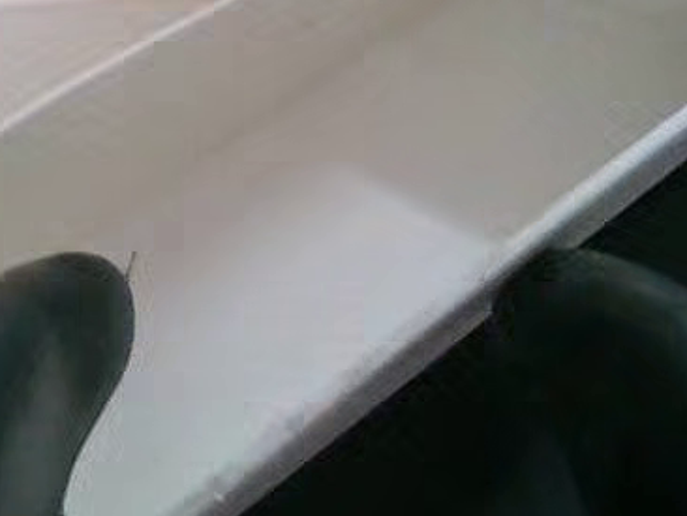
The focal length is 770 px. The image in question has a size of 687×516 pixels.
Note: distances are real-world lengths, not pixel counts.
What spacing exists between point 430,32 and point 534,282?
100 mm

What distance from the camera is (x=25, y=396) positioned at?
67mm

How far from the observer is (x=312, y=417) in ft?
0.284

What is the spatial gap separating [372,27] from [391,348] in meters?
0.096

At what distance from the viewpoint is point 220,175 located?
0.148 metres

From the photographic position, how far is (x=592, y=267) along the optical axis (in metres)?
0.079

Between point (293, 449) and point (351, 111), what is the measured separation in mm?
91

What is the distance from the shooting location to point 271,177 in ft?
0.486

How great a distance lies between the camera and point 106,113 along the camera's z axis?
0.407 ft

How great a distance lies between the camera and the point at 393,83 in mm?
164

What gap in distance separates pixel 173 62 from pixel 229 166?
2.6 centimetres

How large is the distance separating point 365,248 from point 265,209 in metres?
0.021

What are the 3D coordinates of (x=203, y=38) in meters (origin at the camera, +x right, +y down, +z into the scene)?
(-0.025, -0.039, 0.133)

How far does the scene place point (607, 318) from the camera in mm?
82

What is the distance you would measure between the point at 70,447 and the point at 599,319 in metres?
0.058

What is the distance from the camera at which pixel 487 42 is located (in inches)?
6.72

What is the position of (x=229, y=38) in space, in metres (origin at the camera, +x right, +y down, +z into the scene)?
(-0.021, -0.041, 0.137)

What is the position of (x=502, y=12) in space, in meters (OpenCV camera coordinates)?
(0.036, -0.056, 0.176)
